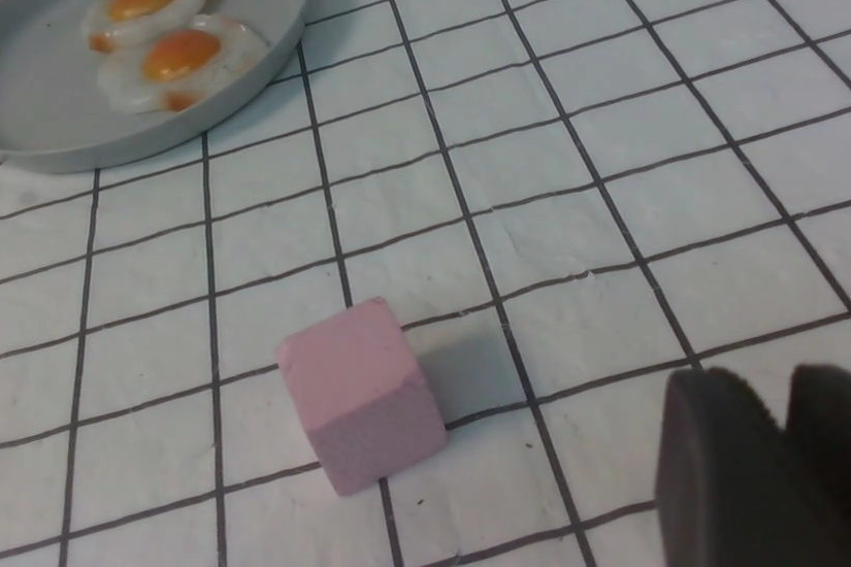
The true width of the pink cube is 34mm.
